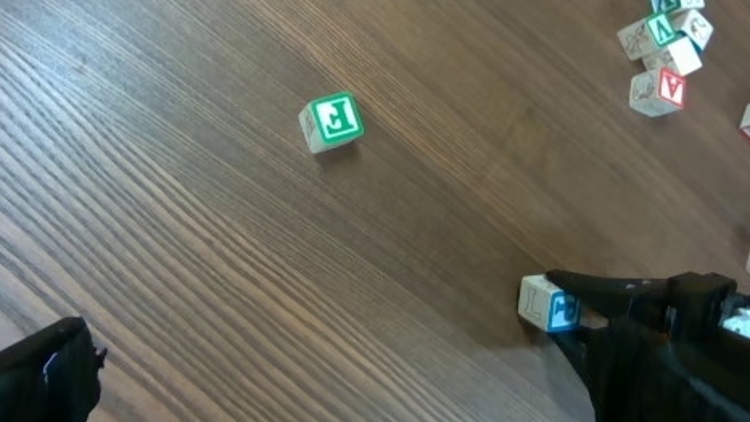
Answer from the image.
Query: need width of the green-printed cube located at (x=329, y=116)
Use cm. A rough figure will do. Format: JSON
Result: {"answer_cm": 4}
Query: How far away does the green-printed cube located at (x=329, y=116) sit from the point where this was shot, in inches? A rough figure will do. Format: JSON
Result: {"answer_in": 13}
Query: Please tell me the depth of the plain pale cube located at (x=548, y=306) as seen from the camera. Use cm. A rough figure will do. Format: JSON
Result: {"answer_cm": 36}
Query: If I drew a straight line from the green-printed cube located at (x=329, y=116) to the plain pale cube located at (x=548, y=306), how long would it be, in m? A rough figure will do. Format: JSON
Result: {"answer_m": 0.20}
